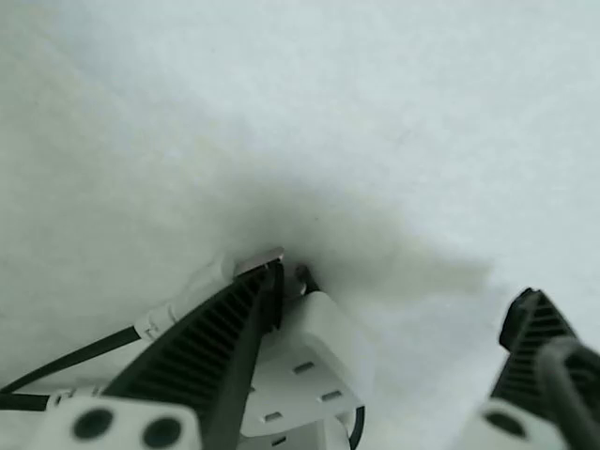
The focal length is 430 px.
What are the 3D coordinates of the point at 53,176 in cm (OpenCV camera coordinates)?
(-7.6, -1.5, 13.1)

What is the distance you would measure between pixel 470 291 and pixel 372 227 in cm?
4.9

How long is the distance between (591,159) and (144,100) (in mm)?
131

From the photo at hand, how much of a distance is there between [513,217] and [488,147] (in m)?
0.029

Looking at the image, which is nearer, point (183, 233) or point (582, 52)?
point (582, 52)

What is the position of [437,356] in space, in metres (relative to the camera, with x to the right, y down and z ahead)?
(0.058, 0.056, 0.183)

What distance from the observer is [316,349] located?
0.420ft

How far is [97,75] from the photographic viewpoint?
113 mm

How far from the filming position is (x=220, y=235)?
14.5cm

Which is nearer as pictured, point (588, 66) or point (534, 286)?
point (588, 66)

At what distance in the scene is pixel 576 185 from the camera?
0.439ft

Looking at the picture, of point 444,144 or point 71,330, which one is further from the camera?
point 71,330

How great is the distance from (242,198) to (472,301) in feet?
0.313

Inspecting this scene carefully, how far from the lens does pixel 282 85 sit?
11.5 cm

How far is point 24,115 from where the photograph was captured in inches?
4.69

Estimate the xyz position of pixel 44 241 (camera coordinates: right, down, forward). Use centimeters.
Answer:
(-8.8, 0.6, 14.6)

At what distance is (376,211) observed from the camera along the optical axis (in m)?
0.139

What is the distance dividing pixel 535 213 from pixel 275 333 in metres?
0.092

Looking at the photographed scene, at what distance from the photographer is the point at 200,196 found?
13.6 cm

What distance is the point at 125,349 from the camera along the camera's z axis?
176 mm

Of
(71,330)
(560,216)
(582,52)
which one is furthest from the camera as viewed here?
(71,330)

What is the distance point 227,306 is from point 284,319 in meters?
0.035

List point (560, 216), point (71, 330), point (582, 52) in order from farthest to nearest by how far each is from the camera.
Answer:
1. point (71, 330)
2. point (560, 216)
3. point (582, 52)
